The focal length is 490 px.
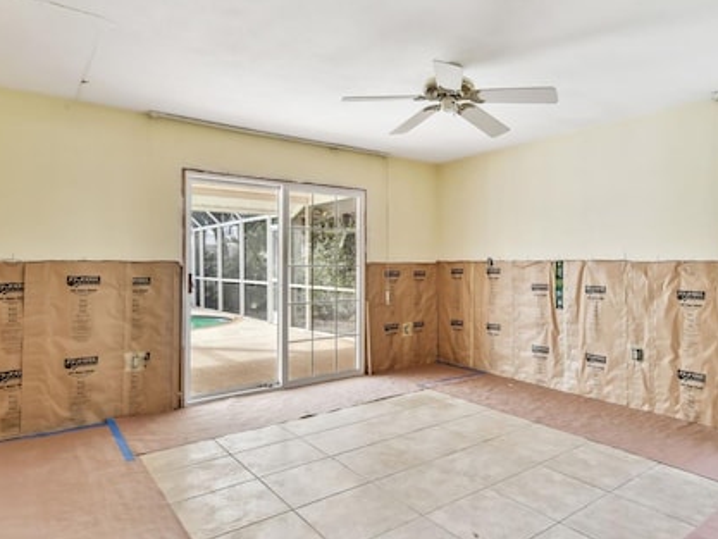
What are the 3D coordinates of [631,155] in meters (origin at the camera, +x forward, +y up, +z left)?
(4.18, 1.05, -2.52)

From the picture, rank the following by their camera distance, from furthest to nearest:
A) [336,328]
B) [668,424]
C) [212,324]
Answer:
1. [212,324]
2. [336,328]
3. [668,424]

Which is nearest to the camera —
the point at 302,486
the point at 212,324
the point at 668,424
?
the point at 302,486

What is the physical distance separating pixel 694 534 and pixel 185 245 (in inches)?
176

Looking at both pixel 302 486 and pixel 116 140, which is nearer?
pixel 302 486

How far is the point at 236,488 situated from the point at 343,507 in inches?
28.7

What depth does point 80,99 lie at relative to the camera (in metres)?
4.42

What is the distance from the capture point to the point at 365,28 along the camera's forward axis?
281 cm

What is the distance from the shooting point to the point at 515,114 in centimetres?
421

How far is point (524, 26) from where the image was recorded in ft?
8.66

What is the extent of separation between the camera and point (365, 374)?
5.99 meters

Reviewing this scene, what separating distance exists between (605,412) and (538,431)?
0.83 m

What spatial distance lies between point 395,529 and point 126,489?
170cm

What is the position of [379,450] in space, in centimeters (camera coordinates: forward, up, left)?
(366, -131, -18)

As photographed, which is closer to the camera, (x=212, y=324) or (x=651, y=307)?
(x=651, y=307)

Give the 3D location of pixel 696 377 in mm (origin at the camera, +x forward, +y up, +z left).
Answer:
(3745, -907, -2803)

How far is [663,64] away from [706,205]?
4.41 feet

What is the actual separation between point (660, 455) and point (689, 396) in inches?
35.1

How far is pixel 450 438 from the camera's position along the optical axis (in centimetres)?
379

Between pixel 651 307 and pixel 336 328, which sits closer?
pixel 651 307

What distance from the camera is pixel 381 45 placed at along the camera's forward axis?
3018 mm

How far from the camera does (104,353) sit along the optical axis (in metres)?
4.62

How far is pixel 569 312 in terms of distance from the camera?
481 centimetres
